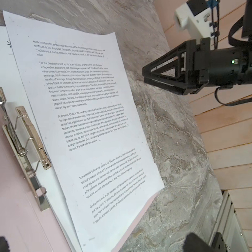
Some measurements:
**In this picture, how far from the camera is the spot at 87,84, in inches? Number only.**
12

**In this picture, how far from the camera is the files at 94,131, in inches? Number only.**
11

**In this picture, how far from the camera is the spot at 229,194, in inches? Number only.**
29

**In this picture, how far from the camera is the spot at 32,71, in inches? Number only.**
9

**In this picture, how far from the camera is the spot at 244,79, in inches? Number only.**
13

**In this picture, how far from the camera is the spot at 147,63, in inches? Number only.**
20

